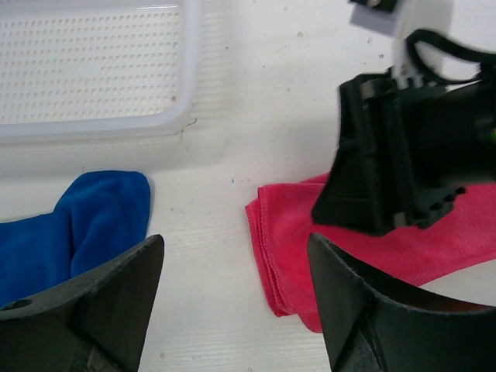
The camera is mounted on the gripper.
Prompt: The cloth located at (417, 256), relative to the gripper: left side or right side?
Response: right

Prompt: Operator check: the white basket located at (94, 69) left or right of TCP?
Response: left

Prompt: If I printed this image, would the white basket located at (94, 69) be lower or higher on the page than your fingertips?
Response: higher

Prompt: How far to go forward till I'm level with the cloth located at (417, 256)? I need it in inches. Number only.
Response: 3.0

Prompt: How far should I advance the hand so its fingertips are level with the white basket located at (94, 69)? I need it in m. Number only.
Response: 0.299

